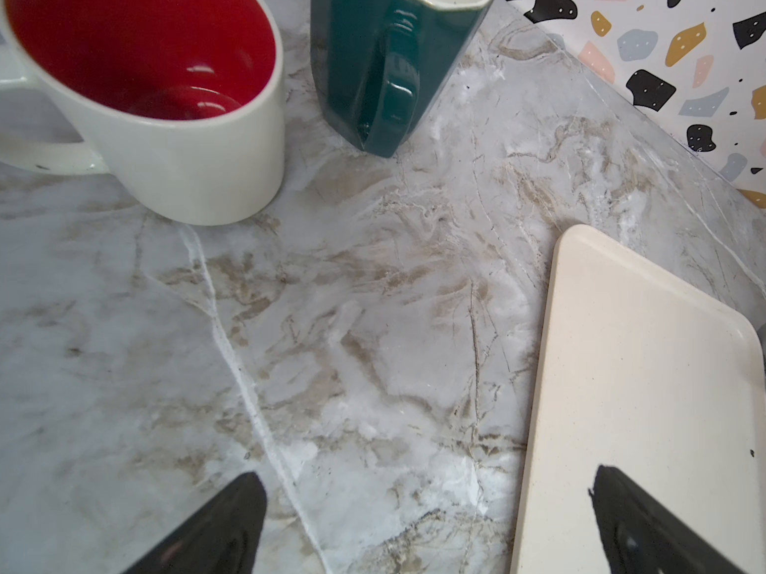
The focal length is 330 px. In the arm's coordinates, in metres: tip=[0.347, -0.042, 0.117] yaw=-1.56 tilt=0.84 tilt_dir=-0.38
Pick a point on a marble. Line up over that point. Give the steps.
Marble: at (313, 345)
Where the gripper would land: (358, 447)
Error right in the image ~ -0.029 m
Error up in the image ~ 0.053 m
Image right, in the arm's axes = (cos(yaw), sin(yaw)) = (cos(-1.56), sin(-1.56)) = (0.011, -1.000)
Image up, in the arm's axes = (-sin(yaw), cos(yaw)) = (1.000, 0.011)
Move = error right * image right + error up * image up = -0.029 * (0.011, -1.000) + 0.053 * (1.000, 0.011) = (0.053, 0.030) m
New position = tip + move = (0.347, -0.042) + (0.053, 0.030) = (0.400, -0.012) m
Length of the move = sqrt(0.053**2 + 0.030**2) = 0.061 m
Lined up already (within 0.02 m)? 0.061 >= 0.02, so no
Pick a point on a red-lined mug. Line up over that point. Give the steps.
Red-lined mug: at (158, 67)
Where the gripper would land: (358, 447)
Error right in the image ~ -0.117 m
Error up in the image ~ 0.173 m
Image right, in the arm's axes = (cos(yaw), sin(yaw)) = (cos(-1.56), sin(-1.56)) = (0.011, -1.000)
Image up, in the arm's axes = (-sin(yaw), cos(yaw)) = (1.000, 0.011)
Move = error right * image right + error up * image up = -0.117 * (0.011, -1.000) + 0.173 * (1.000, 0.011) = (0.172, 0.119) m
New position = tip + move = (0.347, -0.042) + (0.172, 0.119) = (0.519, 0.077) m
Length of the move = sqrt(0.172**2 + 0.119**2) = 0.209 m
Lined up already (within 0.02 m)? 0.209 >= 0.02, so no
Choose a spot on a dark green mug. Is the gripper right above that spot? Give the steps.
Dark green mug: at (389, 38)
Where the gripper would land: (358, 447)
Error right in the image ~ -0.017 m, after correcting for the viewing angle (in raw pixels, the point is right of the landing spot)
Error up in the image ~ 0.160 m
Image right, in the arm's axes = (cos(yaw), sin(yaw)) = (cos(-1.56), sin(-1.56)) = (0.011, -1.000)
Image up, in the arm's axes = (-sin(yaw), cos(yaw)) = (1.000, 0.011)
Move = error right * image right + error up * image up = -0.017 * (0.011, -1.000) + 0.160 * (1.000, 0.011) = (0.160, 0.019) m
New position = tip + move = (0.347, -0.042) + (0.160, 0.019) = (0.507, -0.023) m
Length of the move = sqrt(0.160**2 + 0.019**2) = 0.161 m
Lined up (within 0.02 m)? 0.161 >= 0.02, so no
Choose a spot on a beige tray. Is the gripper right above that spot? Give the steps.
Beige tray: at (649, 401)
Where the gripper would land: (358, 447)
Error right in the image ~ 0.242 m
Error up in the image ~ 0.024 m
Image right, in the arm's axes = (cos(yaw), sin(yaw)) = (cos(-1.56), sin(-1.56)) = (0.011, -1.000)
Image up, in the arm's axes = (-sin(yaw), cos(yaw)) = (1.000, 0.011)
Move = error right * image right + error up * image up = 0.242 * (0.011, -1.000) + 0.024 * (1.000, 0.011) = (0.027, -0.242) m
New position = tip + move = (0.347, -0.042) + (0.027, -0.242) = (0.374, -0.284) m
Length of the move = sqrt(0.027**2 + (-0.242)**2) = 0.244 m
Lined up (within 0.02 m)? 0.244 >= 0.02, so no
